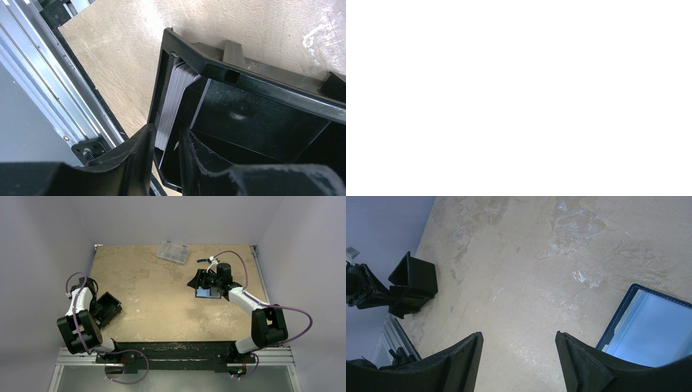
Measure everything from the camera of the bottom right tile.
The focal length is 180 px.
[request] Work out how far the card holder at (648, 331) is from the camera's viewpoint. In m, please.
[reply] Roughly 0.196 meters
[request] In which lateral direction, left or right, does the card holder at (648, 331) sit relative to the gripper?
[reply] Right
